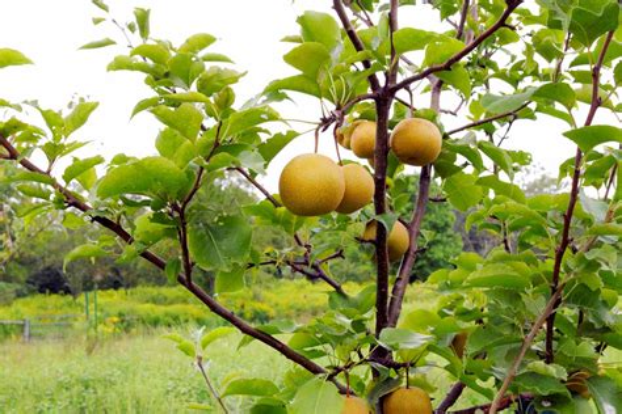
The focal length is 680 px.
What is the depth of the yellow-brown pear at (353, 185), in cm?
80.8
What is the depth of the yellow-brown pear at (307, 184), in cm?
74.0
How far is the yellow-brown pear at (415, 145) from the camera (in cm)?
86.4
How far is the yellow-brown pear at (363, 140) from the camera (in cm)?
94.5
